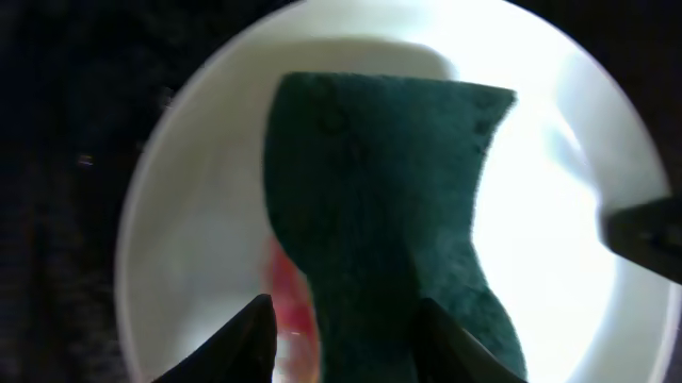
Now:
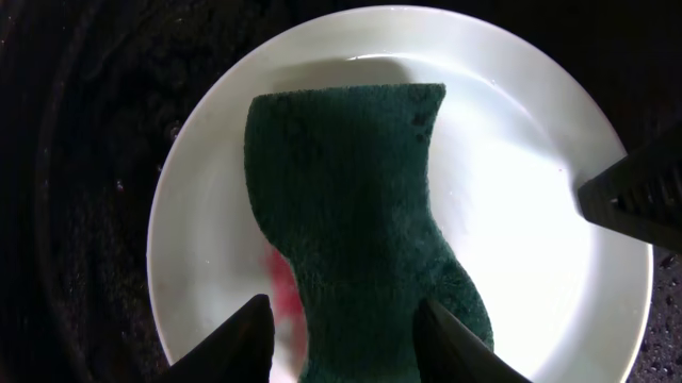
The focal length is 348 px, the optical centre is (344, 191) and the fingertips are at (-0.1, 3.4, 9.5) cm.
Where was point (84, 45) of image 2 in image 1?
out of view
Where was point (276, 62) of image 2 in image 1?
[303, 31]
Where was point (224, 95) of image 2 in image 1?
[235, 66]
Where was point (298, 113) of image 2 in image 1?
[342, 101]
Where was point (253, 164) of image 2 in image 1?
[275, 157]
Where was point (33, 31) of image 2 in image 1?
out of view
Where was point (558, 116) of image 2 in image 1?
[602, 141]
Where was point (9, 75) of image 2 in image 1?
out of view
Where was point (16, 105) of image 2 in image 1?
out of view
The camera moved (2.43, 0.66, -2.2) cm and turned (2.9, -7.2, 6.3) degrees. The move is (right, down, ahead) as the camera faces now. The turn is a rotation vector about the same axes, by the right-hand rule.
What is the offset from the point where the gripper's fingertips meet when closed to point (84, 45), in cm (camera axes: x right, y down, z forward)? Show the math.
In image 1: out of view, so can't triangulate
Estimated depth ≈ 15.2 cm
Right of the camera ≈ -11.5 cm
Down from the camera ≈ -6.5 cm
From the fingertips = (right, down, depth) - fingertips = (-11.5, -6.5, 15.2) - (-0.1, 3.4, 9.5) = (-11.4, -9.9, 5.7) cm
Between the fingers? no
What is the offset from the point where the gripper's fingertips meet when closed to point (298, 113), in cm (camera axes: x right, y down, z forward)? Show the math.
In image 1: (342, 101)
Lens distortion: small
With the camera's turn undone = (342, 101) rotated by (-2.9, 7.2, -6.3) degrees = (377, 117)
Disparity in x = 377 - 298 = 79 px
Pixels from centre = 377 - 344 = 33 px
Depth = (focal length · move right - pixels from centre · move ahead) / disparity = (348 · 2.43 - 33 · (-2.2)) / 79 = (845.64 - (-72.6)) / 79 = 918.24 / 79 = 11.6 cm
Right of the camera = (x - centre x) · depth / focal length = (298 - 344) · 11.6 / 348 = -1.5 cm
Down from the camera = (y - centre y) · depth / focal length = (113 - 191) · 11.6 / 348 = -2.6 cm
From the fingertips = (right, down, depth) - fingertips = (-1.5, -2.6, 11.6) - (-0.1, 3.4, 9.5) = (-1.4, -6.0, 2.1) cm
Between the fingers? no
